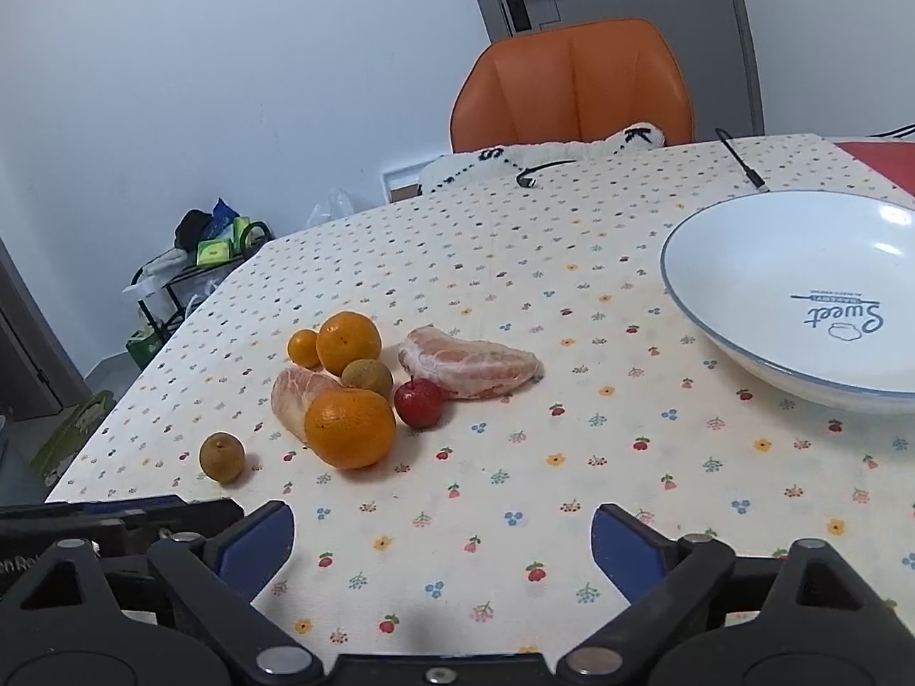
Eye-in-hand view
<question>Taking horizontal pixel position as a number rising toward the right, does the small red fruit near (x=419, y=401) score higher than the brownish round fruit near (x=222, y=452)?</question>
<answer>Yes</answer>
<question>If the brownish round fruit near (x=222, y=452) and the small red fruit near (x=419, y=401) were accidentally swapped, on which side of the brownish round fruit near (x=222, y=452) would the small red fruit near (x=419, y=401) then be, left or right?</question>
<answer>Left</answer>
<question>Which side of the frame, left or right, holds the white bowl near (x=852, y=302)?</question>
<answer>Right</answer>
